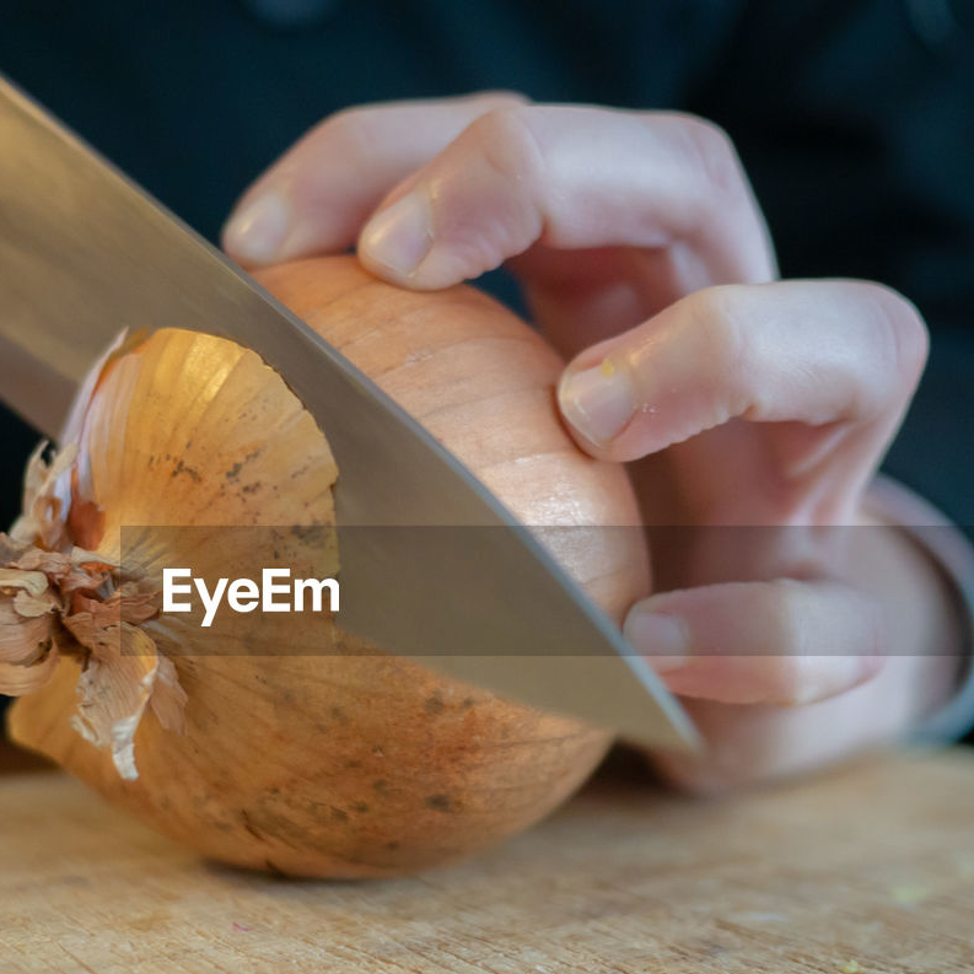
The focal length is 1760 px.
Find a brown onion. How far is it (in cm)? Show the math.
Location: (286, 711)
Edges: (35, 748), (563, 428)
Size in the image = sqrt((563 - 35)^2 + (748 - 428)^2) = 617 px
Actual size ≈ 8.3 cm
Depth = focal length * actual size / size in the image = 1760 * 8.3 / 617 = 23.7 cm
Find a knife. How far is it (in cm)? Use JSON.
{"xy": [132, 262], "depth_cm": 26.2}
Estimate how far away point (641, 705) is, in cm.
20.5
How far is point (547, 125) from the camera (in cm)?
25.0
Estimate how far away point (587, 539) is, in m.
0.238
